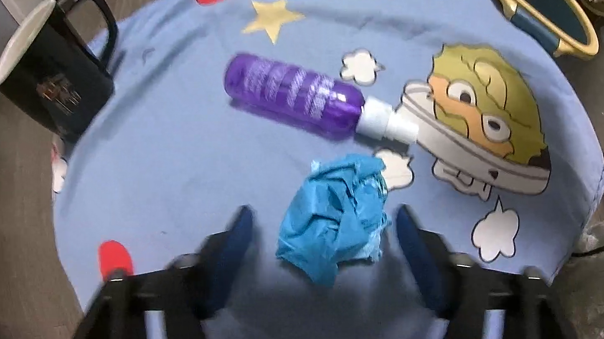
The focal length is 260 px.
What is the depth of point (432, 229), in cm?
14.2
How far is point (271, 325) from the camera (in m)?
0.12
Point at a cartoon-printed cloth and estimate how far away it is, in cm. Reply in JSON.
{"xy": [169, 141], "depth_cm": 15.8}
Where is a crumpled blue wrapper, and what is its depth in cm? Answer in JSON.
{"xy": [334, 223], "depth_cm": 11.3}
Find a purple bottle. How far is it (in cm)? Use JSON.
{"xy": [293, 94], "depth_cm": 14.6}
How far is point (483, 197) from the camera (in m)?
0.15
